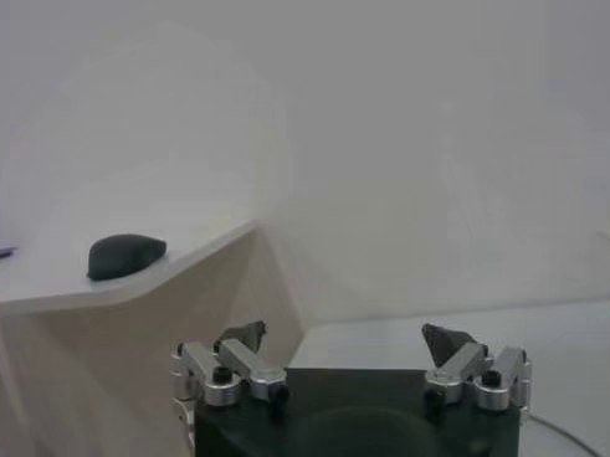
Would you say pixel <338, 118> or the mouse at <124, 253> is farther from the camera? Pixel <338, 118>
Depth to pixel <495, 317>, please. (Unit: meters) 0.614 m
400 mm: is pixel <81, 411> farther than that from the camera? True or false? True
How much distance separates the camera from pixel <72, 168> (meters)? 0.780 m
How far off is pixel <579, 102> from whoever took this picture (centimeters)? 54.8 cm
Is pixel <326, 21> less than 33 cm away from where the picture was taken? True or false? False
